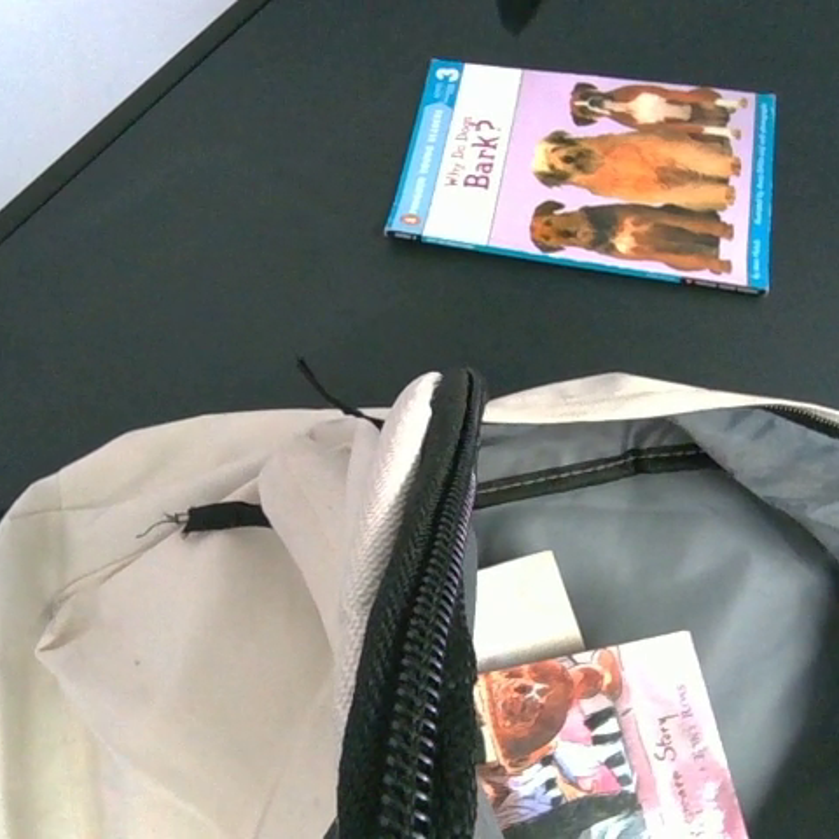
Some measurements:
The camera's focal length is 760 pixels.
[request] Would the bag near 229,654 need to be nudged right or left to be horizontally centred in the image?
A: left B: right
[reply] B
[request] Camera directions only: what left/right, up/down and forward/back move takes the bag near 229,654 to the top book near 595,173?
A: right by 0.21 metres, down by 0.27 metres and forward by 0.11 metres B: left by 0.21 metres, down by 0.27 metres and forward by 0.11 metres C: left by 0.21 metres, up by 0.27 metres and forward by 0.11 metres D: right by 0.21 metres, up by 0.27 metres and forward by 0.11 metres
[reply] D
